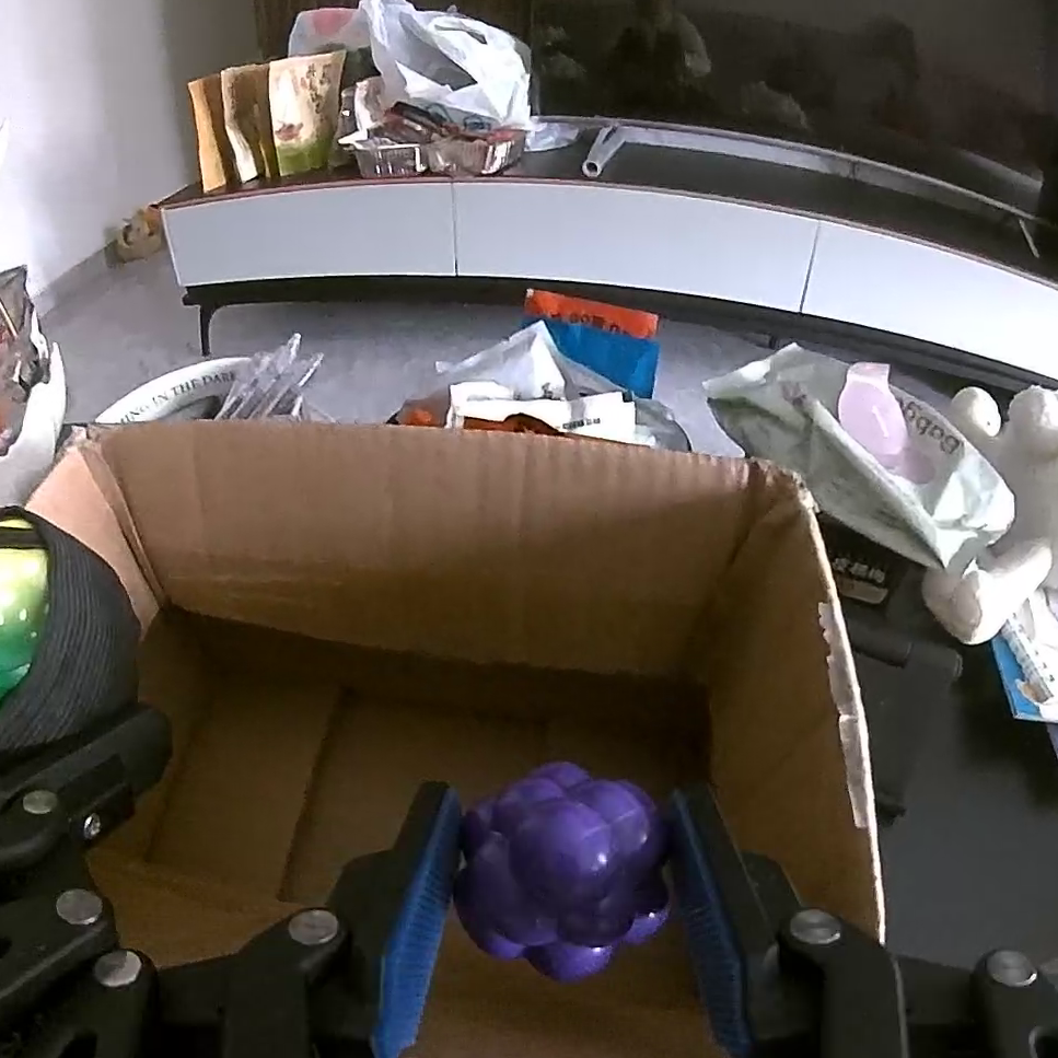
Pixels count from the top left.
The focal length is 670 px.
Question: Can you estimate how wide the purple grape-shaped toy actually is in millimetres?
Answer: 33mm

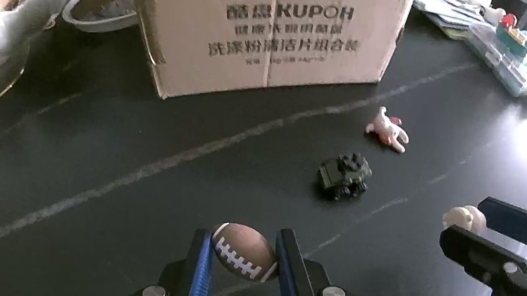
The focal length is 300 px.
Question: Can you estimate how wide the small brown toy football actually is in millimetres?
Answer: 19mm

